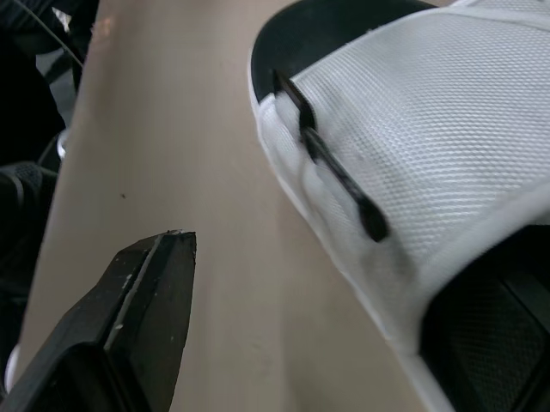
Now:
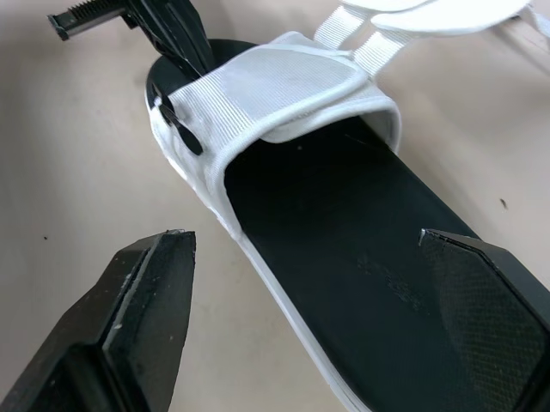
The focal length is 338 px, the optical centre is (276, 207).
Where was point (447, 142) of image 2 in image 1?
out of view
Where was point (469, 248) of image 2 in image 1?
on the gripper
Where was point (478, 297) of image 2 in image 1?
on the gripper
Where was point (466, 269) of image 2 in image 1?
on the gripper
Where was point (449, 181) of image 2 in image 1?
out of view
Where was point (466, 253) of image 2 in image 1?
on the gripper
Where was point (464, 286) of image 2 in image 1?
on the gripper
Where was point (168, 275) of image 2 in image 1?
on the gripper
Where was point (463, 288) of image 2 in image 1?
on the gripper
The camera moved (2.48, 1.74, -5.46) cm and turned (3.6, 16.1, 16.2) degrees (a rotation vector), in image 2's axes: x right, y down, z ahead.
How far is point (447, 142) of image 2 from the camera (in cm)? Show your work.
In image 1: out of view, so can't triangulate
Depth ~ 23.3 cm
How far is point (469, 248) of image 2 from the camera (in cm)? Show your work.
In image 1: it moves with the camera, so can't triangulate
Depth ~ 7.8 cm
